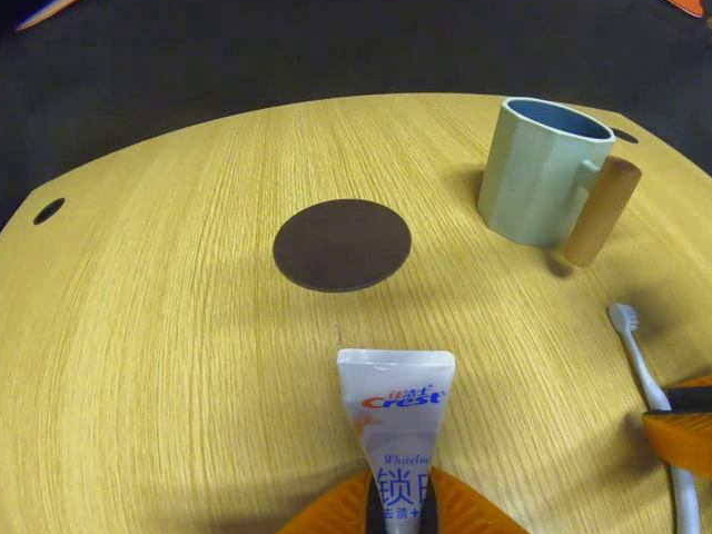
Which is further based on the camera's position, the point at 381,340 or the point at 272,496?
the point at 381,340

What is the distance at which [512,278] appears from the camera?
0.761 ft

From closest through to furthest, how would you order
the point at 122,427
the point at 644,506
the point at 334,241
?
1. the point at 644,506
2. the point at 122,427
3. the point at 334,241

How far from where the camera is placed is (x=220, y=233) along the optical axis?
28.5cm

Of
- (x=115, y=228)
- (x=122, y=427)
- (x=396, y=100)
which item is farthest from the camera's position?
(x=396, y=100)

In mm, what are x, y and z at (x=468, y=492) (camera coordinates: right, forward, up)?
(41, 103, -95)

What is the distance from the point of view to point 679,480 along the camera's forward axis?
0.103 metres

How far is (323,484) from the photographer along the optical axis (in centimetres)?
14.3

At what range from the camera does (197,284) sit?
0.804ft

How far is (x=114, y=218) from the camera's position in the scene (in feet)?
1.073

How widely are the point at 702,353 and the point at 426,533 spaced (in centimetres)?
27.1

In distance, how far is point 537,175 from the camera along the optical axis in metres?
0.206

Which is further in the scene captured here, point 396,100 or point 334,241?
point 396,100

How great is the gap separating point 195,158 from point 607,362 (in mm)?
475

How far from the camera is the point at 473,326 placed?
0.206 metres

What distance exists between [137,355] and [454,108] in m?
0.500

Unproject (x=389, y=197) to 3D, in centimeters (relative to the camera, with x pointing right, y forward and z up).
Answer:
(2.8, 30.3, 6.9)

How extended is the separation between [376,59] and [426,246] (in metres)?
0.365

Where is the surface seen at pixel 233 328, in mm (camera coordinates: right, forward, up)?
(-79, 215, -42)

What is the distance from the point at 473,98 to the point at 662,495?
1.966 feet

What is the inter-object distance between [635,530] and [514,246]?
0.244m

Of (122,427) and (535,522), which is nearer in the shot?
(535,522)

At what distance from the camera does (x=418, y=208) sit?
0.951 feet
